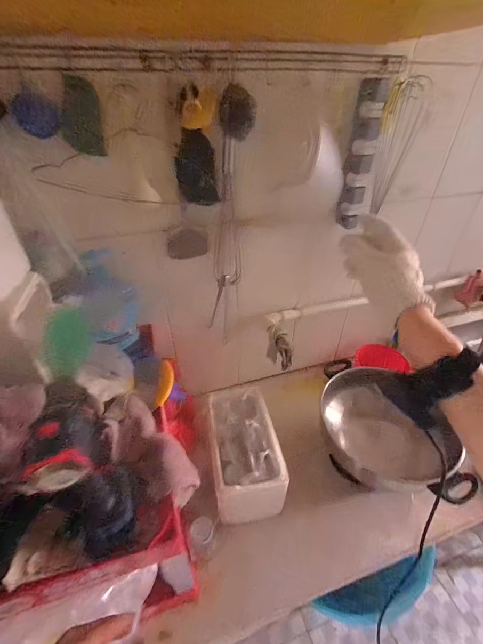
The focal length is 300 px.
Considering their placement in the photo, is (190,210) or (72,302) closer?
(72,302)

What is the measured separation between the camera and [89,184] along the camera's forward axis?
593 mm

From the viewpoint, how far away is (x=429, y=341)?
315 mm

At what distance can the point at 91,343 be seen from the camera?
0.61 meters

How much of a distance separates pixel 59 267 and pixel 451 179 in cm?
108.5

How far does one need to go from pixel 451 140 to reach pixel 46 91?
3.088 feet

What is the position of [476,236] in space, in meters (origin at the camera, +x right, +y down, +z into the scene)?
(0.812, -0.295, 1.026)

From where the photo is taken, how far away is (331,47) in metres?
0.58

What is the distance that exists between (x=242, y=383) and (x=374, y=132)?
2.713 ft

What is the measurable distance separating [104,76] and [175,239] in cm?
31.3

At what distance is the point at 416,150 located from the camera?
0.79 metres

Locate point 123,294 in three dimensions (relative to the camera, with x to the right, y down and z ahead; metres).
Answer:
(-0.276, -0.064, 0.694)

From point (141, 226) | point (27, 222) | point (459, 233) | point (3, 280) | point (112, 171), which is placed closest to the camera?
point (3, 280)

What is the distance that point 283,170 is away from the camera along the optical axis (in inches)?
26.55

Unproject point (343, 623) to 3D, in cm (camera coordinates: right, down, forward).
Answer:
(38.1, 113.2, 111.6)

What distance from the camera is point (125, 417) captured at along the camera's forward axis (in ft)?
1.88

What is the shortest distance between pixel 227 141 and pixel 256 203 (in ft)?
0.50

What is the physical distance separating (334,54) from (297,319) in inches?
24.42

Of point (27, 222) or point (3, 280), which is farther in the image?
point (27, 222)

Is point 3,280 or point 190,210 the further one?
point 190,210

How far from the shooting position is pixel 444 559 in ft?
4.30

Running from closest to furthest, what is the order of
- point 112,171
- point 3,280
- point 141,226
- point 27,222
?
point 3,280, point 27,222, point 112,171, point 141,226

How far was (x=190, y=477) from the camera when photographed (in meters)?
0.51
